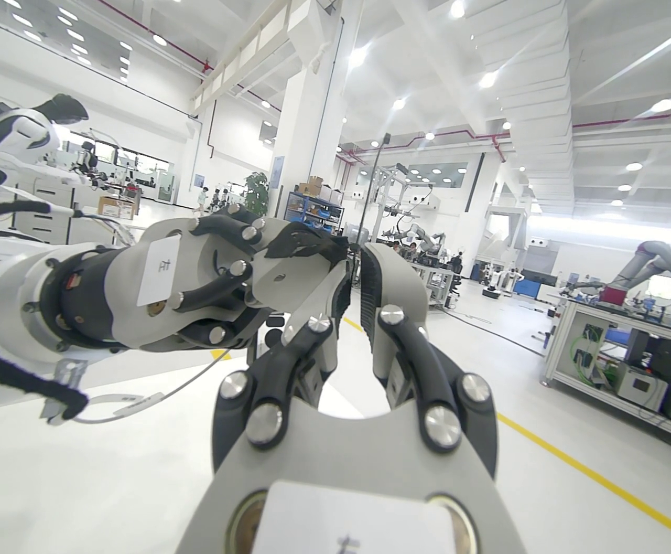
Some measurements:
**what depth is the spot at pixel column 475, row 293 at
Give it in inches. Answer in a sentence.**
In camera coordinates, the spot at pixel column 475, row 293 has a depth of 260.7 inches.

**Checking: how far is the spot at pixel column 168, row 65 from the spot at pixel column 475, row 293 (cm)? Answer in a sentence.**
The distance of the spot at pixel column 168, row 65 from the spot at pixel column 475, row 293 is about 1060.5 centimetres.

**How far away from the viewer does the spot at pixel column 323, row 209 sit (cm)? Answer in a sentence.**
From the viewpoint of this photo, the spot at pixel column 323, row 209 is 507.9 centimetres away.

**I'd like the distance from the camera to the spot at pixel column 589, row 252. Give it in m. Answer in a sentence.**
The distance between the lens and the spot at pixel column 589, row 252 is 6.069 metres.

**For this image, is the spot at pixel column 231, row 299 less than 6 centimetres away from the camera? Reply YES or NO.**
NO

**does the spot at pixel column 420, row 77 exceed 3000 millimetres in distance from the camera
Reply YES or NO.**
YES

